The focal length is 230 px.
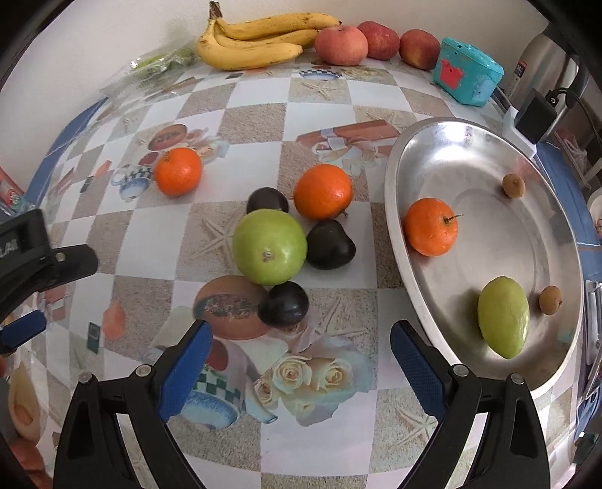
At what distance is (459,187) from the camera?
0.15m

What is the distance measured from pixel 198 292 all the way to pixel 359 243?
0.11 metres

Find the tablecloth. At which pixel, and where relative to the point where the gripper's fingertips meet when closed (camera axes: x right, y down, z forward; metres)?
[320,113], offset (0.018, -0.176, 0.059)

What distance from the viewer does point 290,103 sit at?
196mm

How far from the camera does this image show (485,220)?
0.478ft

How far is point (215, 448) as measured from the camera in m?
0.10

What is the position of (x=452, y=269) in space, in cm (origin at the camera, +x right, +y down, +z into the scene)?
(10.4, 0.7, 13.3)

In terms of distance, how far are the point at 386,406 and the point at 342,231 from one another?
0.11 meters

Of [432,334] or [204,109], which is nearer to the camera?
[432,334]

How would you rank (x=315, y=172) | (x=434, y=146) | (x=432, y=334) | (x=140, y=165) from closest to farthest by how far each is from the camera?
(x=432, y=334), (x=315, y=172), (x=434, y=146), (x=140, y=165)

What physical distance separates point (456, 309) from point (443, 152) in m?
0.13

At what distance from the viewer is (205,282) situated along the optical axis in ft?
0.46

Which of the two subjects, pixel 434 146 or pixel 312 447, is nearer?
pixel 312 447

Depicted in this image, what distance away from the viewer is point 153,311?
0.13 metres

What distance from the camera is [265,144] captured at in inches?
6.97

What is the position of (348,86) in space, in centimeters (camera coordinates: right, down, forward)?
(5.6, -19.6, 20.5)

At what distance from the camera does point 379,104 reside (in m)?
0.19

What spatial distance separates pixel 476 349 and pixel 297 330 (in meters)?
0.12
